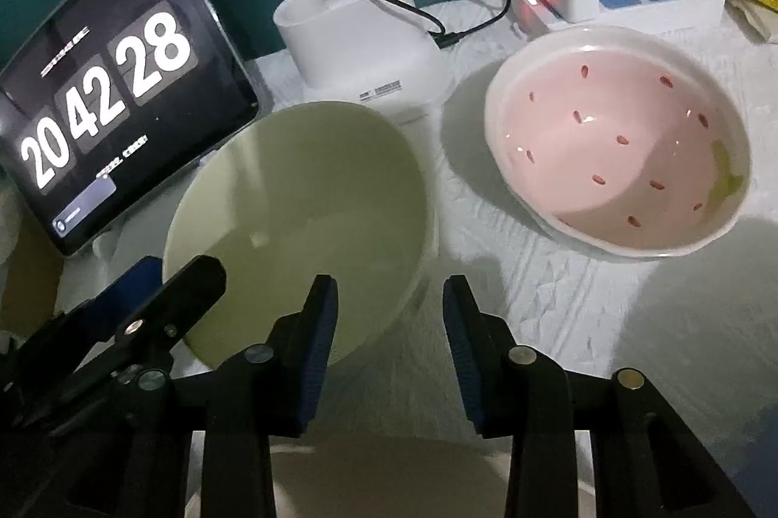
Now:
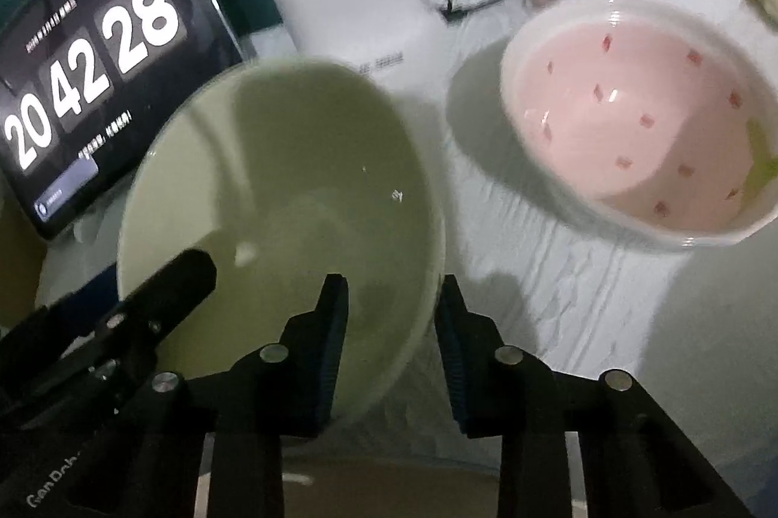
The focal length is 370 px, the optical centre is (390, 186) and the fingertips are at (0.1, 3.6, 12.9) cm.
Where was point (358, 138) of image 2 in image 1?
[359, 165]
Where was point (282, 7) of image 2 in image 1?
[287, 37]
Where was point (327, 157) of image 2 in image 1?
[332, 181]
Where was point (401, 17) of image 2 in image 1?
[398, 45]
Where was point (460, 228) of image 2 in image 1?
[452, 241]
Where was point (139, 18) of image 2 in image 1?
[151, 46]
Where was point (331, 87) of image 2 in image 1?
[341, 121]
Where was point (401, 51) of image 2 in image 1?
[399, 78]
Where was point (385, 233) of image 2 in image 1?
[383, 243]
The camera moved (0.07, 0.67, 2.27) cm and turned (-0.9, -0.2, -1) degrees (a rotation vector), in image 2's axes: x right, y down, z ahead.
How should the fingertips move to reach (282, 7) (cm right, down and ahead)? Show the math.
Same point in image 1: (287, 37)
Lens distortion: too large to triangulate
Depth by eye ≈ 20.0 cm
Right of the camera ≈ -6.6 cm
Down from the camera ≈ -11.0 cm
Offset = (right, down, depth) − fingertips = (-6.6, -11.0, 20.0) − (0.1, 3.6, 12.9) = (-6.7, -14.6, 7.1) cm
If I closed now, would that point be between the fingertips? no
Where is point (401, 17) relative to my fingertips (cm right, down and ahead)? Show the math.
Same point in image 1: (398, 45)
Lens distortion: too large to triangulate
Depth by eye ≈ 21.1 cm
Right of the camera ≈ 0.7 cm
Down from the camera ≈ -10.5 cm
Offset = (right, down, depth) − fingertips = (0.7, -10.5, 21.1) − (0.1, 3.6, 12.9) = (0.6, -14.1, 8.2) cm
If I closed now, would that point be between the fingertips? no
